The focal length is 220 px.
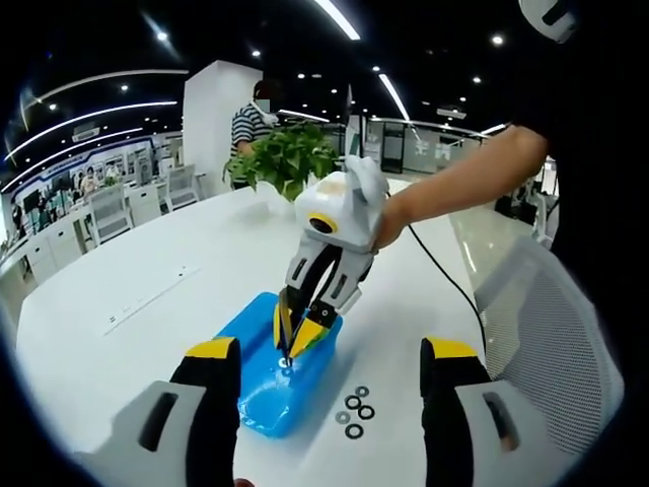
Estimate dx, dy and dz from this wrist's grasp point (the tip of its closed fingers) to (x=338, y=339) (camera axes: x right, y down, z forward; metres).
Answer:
(0.008, 0.074, 0.165)

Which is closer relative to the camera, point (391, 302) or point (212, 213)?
point (391, 302)

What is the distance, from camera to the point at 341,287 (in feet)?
0.672

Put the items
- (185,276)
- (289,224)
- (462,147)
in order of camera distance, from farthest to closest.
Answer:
(462,147) → (289,224) → (185,276)

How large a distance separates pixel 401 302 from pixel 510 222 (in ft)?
16.537

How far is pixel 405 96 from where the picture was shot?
4.044m

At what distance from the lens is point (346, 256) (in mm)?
216

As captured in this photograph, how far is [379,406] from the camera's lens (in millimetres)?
185

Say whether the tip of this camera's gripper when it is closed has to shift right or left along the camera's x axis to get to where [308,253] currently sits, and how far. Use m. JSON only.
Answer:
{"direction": "left", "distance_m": 0.026}

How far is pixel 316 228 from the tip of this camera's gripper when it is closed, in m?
0.106

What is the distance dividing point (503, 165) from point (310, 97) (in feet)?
17.923

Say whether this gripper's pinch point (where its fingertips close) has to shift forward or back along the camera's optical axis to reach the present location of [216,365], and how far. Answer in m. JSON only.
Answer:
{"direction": "back", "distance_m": 0.047}

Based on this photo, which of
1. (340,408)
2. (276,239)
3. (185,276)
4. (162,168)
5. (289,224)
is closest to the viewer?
(340,408)

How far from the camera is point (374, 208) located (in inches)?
7.09

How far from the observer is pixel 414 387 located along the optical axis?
20.3 cm

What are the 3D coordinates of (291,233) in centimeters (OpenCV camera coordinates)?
(-10.9, -3.1, 60.8)

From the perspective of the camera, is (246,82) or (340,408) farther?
(246,82)

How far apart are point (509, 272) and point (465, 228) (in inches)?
130.08

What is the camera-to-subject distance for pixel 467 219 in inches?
134.85

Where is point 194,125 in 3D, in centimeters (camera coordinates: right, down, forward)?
(-212.0, -186.6, 248.1)

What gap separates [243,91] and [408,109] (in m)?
4.290

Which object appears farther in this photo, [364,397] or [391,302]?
[391,302]

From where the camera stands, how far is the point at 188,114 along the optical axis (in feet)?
8.051

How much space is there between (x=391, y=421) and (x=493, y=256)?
2.854 meters

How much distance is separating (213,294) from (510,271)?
558 mm

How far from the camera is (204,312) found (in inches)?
12.00

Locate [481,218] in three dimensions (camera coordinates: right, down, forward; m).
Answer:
(3.042, -0.520, 3.515)
